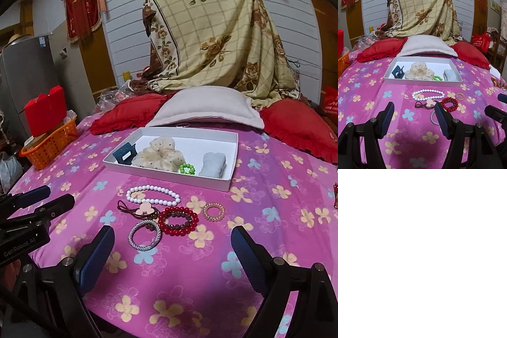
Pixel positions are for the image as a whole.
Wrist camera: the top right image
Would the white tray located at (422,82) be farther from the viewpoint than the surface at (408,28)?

No

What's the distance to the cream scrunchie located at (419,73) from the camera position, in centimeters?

36.6 centimeters

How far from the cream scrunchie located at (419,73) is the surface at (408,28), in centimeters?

84.3 centimeters

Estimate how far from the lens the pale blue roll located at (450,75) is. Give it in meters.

0.356 meters

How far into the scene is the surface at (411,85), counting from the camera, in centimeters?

34.8 centimeters

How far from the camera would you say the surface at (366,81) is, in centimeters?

35.2 centimeters

